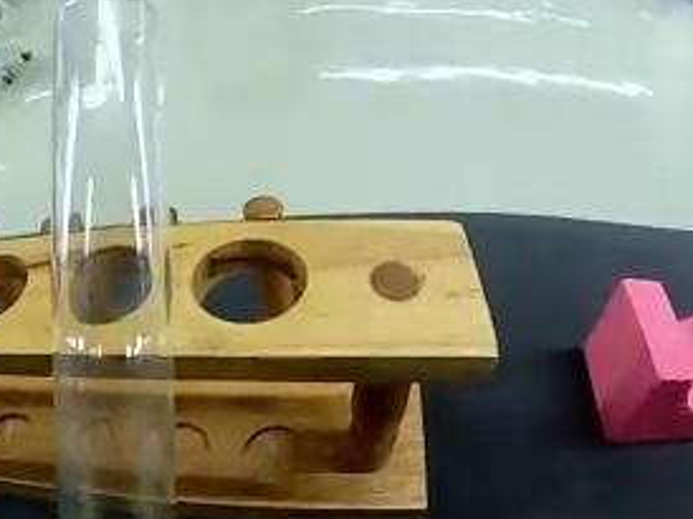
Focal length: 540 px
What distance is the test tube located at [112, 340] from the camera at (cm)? 8.0cm
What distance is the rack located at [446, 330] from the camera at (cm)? 9.5cm
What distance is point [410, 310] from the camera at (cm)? 9.8cm
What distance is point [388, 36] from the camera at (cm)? 260.0cm
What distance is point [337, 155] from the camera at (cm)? 179.0cm
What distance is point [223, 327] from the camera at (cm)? 9.2cm
